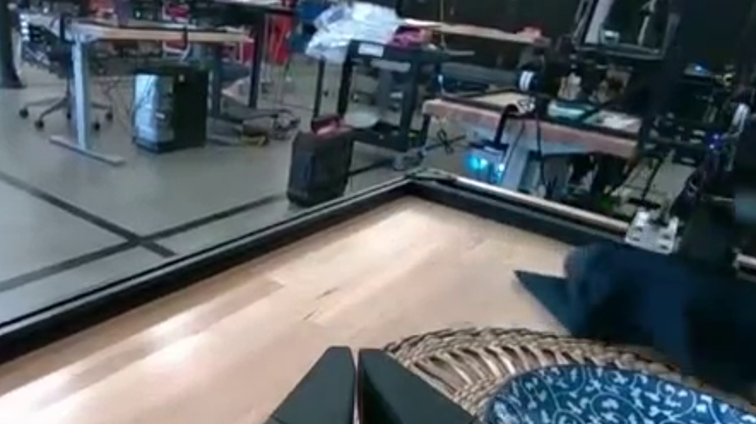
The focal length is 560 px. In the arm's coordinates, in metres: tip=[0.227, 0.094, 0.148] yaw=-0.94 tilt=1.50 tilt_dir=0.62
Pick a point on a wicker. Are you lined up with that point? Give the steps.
Wicker: pixel (466, 359)
Spot straight below the gripper: below the image
Offset right in the image: about 0.133 m
Offset up in the image: about 0.266 m
Image right, in the arm's axes = (cos(yaw), sin(yaw)) = (cos(-0.94), sin(-0.94)) = (0.590, -0.808)
Image up, in the arm's axes = (-sin(yaw), cos(yaw)) = (0.808, 0.590)
Move = offset right * image right + offset up * image up = 0.133 * (0.590, -0.808) + 0.266 * (0.808, 0.590) = (0.293, 0.049) m
Target = tip + move = (0.227, 0.094) + (0.293, 0.049) = (0.520, 0.143) m
Distance to move = sqrt(0.293^2 + 0.049^2) = 0.297 m
Lined up (within 0.02 m)? 0.297 >= 0.02, so no
